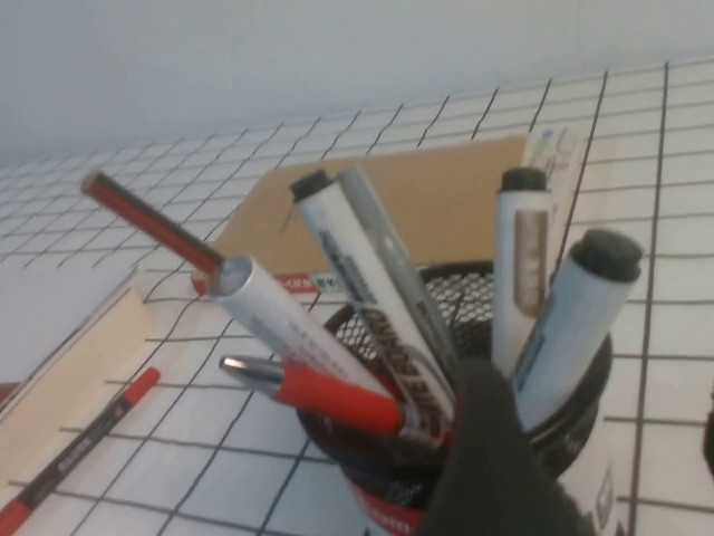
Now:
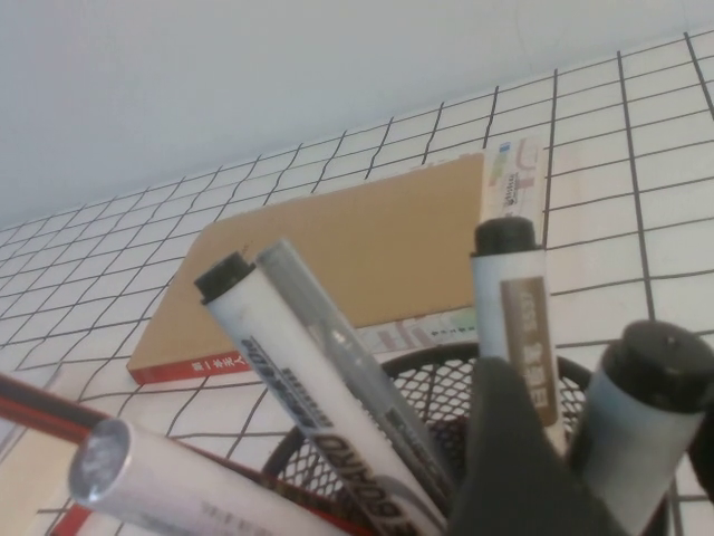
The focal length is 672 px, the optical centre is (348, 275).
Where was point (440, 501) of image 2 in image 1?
[447, 375]
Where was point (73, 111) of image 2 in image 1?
[156, 52]
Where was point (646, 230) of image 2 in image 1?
[660, 217]
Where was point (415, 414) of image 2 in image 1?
[437, 309]
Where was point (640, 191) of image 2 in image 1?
[662, 185]
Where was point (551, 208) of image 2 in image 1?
[581, 190]
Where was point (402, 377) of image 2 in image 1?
[432, 282]
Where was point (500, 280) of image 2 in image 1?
[515, 210]
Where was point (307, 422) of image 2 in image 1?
[358, 298]
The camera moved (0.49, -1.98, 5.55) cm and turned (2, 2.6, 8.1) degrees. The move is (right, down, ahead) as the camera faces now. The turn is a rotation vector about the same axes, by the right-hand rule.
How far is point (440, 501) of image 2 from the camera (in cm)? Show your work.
In image 1: (447, 375)
Lens distortion: small
Corrected for the turn = (447, 375) rotated by (-2, -2.6, -8.1) degrees = (431, 386)
Parallax in y = 386 - 501 = -115 px
Pixels from centre = 386 - 275 = 111 px
Depth = (focal length · move down - pixels from centre · move ahead) / parallax = (672 · (-1.98) - 111 · 5.55) / (-115) = (-1330.56 - 616.05) / (-115) = -1946.61 / (-115) = 16.9 cm
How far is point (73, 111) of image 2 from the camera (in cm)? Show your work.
In image 1: (156, 52)
Lens distortion: small
Corrected for the turn = (156, 52) rotated by (-2, -2.6, -8.1) degrees = (97, 106)
Parallax in x = 97 - 73 = 24 px
Pixels from centre = 97 - 348 = -251 px
Depth = (focal length · move right - pixels from centre · move ahead) / parallax = (672 · 0.49 - (-251) · 5.55) / 24 = (329.28 - (-1393.05)) / 24 = 1722.33 / 24 = 71.8 cm
